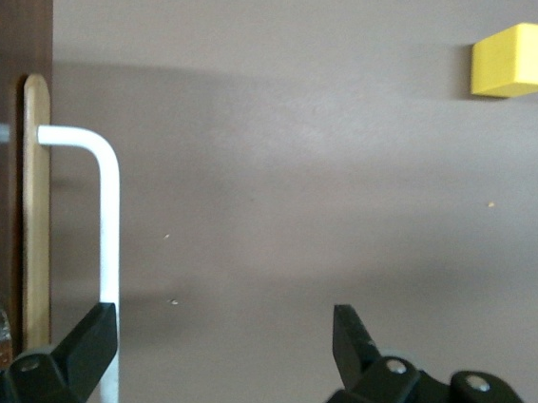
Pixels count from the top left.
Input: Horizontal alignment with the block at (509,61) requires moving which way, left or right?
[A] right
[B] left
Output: [A] right
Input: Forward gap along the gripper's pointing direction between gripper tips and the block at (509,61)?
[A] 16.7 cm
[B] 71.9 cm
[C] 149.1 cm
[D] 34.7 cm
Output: [A] 16.7 cm
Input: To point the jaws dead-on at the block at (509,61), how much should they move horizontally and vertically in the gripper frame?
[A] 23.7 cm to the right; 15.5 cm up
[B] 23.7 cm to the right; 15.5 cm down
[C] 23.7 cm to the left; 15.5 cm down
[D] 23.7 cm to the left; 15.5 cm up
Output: [A] 23.7 cm to the right; 15.5 cm up
